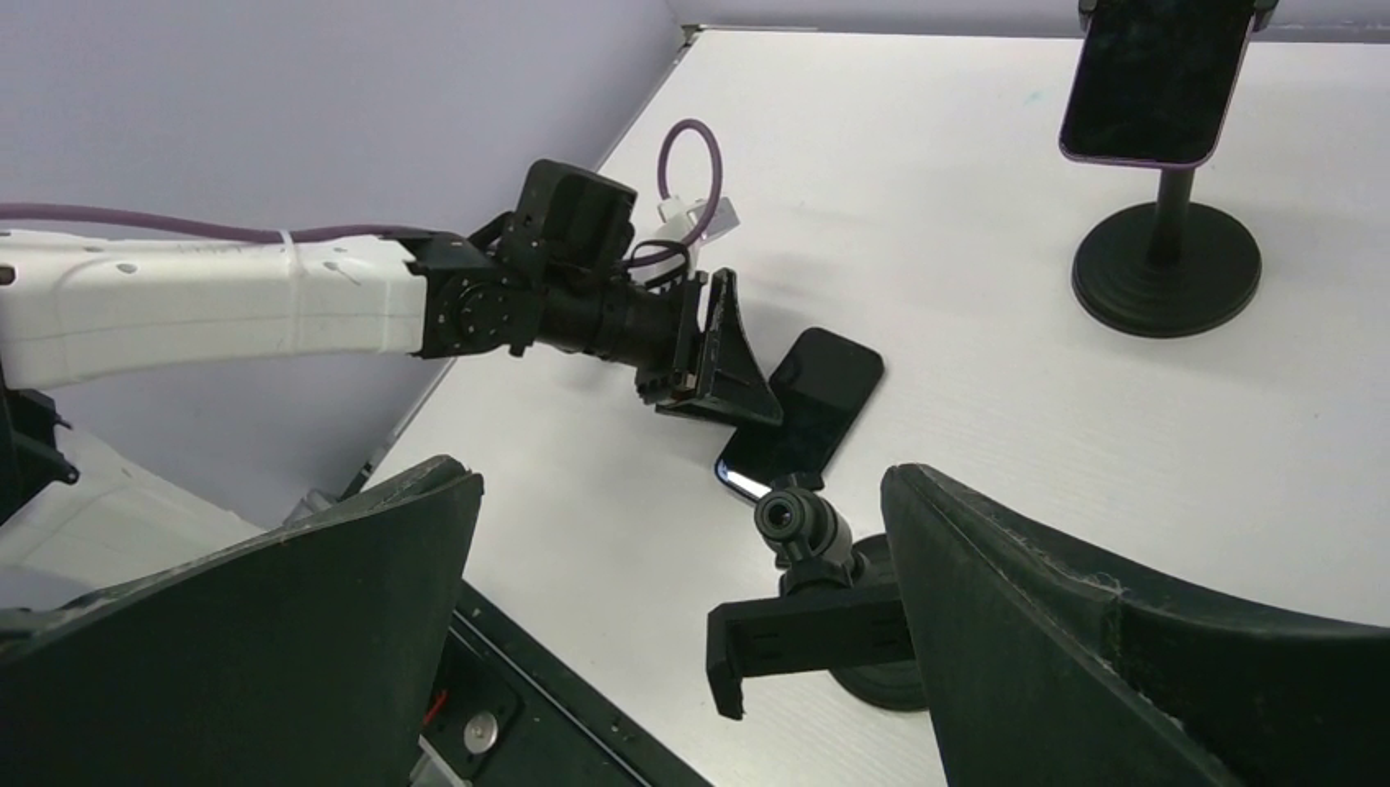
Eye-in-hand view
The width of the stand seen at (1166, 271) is 0.11 m.
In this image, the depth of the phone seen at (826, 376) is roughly 0.56 m.
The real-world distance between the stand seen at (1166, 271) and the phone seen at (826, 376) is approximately 0.24 m.
